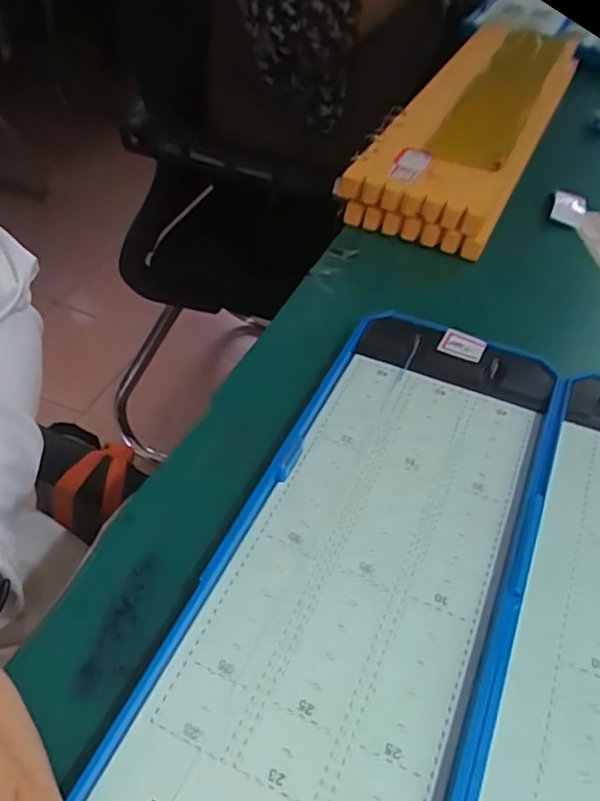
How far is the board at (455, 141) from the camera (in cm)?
38.6
